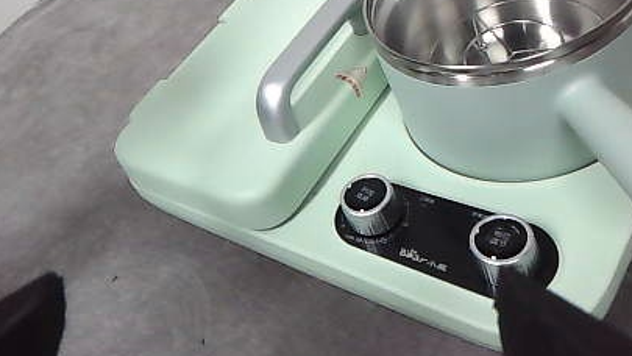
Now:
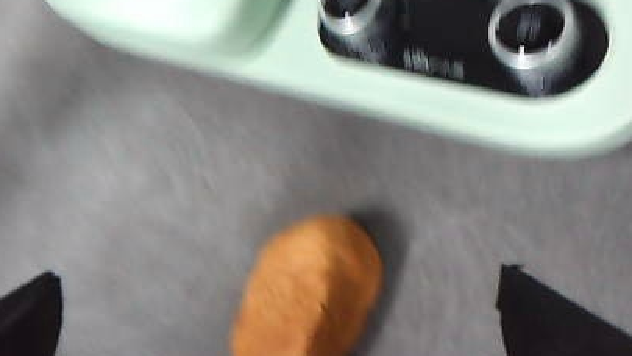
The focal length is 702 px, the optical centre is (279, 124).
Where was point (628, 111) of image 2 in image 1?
hidden
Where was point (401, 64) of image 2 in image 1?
[397, 255]
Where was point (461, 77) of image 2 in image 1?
[442, 274]
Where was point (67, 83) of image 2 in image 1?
[96, 234]
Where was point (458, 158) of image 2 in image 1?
[430, 352]
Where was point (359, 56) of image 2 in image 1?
[364, 244]
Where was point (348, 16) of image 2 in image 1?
[362, 210]
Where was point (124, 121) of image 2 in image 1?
[140, 274]
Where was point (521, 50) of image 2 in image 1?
[493, 259]
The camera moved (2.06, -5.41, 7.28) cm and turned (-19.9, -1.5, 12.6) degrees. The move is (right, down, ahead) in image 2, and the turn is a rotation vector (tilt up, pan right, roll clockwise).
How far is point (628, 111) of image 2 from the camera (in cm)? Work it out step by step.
Same point in image 1: hidden, so can't triangulate
Depth ≈ 26.9 cm
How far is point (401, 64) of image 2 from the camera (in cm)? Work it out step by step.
Same point in image 1: (397, 255)
Lens distortion: small
Without the rotation = (397, 255) rotated by (19.9, 1.5, -12.6) degrees = (415, -21)
Parallax in y = -21 - 64 = -85 px
Pixels from centre = -21 - 124 = -145 px
Depth = (focal length · move down - pixels from centre · move ahead) / parallax = (702 · (-5.41) - (-145) · 7.28) / (-85) = (-3797.82 - (-1055.6)) / (-85) = -2742.22 / (-85) = 32.3 cm
